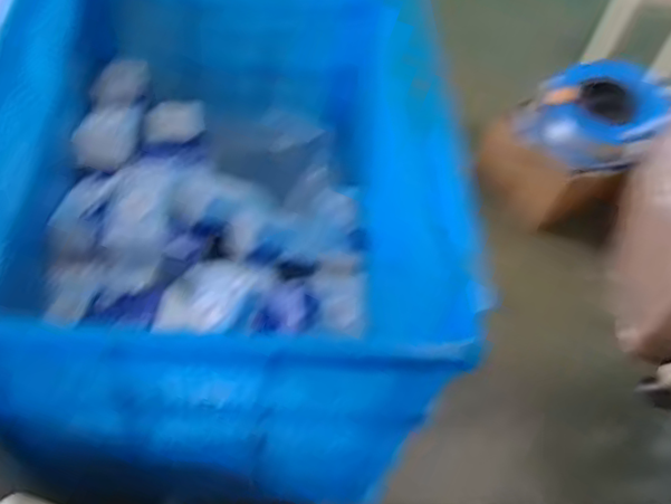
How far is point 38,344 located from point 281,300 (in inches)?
17.35

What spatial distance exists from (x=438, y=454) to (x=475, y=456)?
0.103 m

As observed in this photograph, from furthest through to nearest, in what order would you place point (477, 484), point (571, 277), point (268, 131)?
1. point (571, 277)
2. point (477, 484)
3. point (268, 131)

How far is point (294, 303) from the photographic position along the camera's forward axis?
1093mm

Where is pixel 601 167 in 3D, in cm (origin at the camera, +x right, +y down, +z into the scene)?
(77.9, -26.0, 212.4)

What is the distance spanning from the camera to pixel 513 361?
209.1 cm

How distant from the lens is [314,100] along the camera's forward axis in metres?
1.367

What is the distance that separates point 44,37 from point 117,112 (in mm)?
313

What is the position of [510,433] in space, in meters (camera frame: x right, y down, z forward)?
(0.464, 0.485, 1.974)

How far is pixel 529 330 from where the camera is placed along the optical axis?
7.044ft

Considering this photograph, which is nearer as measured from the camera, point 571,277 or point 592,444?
point 592,444

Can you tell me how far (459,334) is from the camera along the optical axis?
661mm

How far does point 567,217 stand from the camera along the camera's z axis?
2.215m

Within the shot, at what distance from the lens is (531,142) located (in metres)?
2.248

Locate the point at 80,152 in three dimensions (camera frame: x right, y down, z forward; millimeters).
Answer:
(-471, -183, 1190)

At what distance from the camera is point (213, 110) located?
1340 millimetres

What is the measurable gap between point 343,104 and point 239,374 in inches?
31.91

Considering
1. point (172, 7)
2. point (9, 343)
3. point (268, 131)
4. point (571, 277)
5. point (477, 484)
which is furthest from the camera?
point (571, 277)

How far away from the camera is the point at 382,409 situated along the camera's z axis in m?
0.772

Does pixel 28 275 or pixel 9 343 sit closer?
pixel 9 343

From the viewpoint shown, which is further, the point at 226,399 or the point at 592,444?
the point at 592,444

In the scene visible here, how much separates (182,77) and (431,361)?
0.878 m

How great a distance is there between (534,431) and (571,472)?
128 mm
